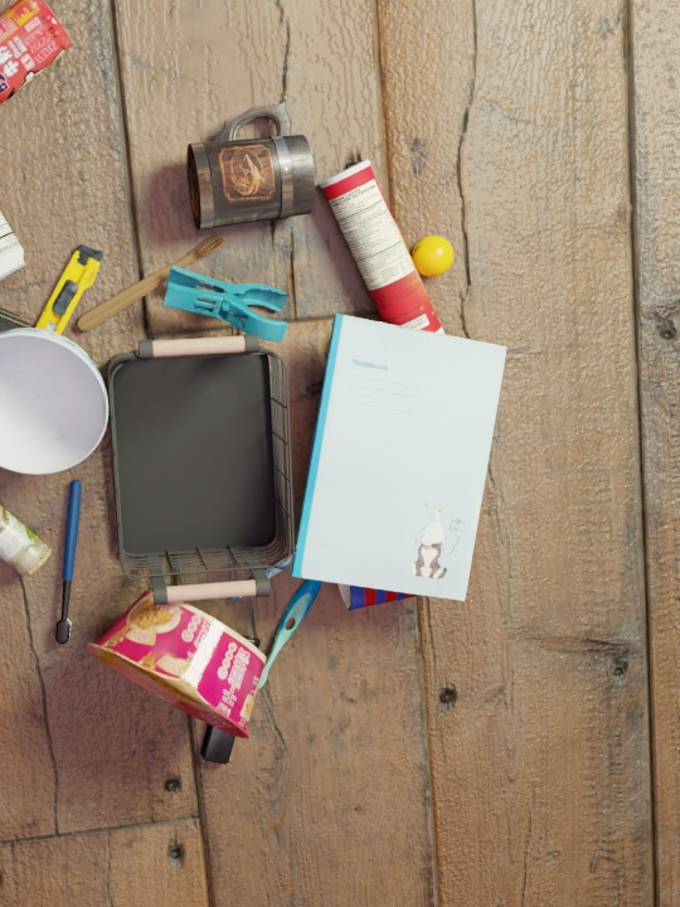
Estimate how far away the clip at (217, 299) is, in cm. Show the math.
Edges: (165, 284), (287, 326)
True size across the line of sight: about 12.5 cm
Size in pixels = sqrt((287 - 165)^2 + (326 - 284)^2) = 129 px
Focal length: about 1160 px
Distance from the camera = focal length * true size / size in pixels = 1160 * 12.5 / 129 = 112.4 cm
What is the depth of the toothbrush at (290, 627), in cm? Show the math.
Edges: (319, 581), (257, 687)
True size across the line of sight: about 12.7 cm
Size in pixels = sqrt((319 - 257)^2 + (687 - 581)^2) = 123 px
Distance from the camera = focal length * true size / size in pixels = 1160 * 12.7 / 123 = 119.8 cm
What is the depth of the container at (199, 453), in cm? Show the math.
Edges: (199, 337), (199, 600)
True size across the line of sight: about 25.0 cm
Size in pixels = 600 - 337 = 263 px
Distance from the camera = focal length * true size / size in pixels = 1160 * 25.0 / 263 = 110.3 cm
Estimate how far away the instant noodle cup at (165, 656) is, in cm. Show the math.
Edges: (87, 645), (248, 736)
True size across the line of sight: about 17.8 cm
Size in pixels = sqrt((248 - 87)^2 + (736 - 645)^2) = 185 px
Distance from the camera = focal length * true size / size in pixels = 1160 * 17.8 / 185 = 111.6 cm
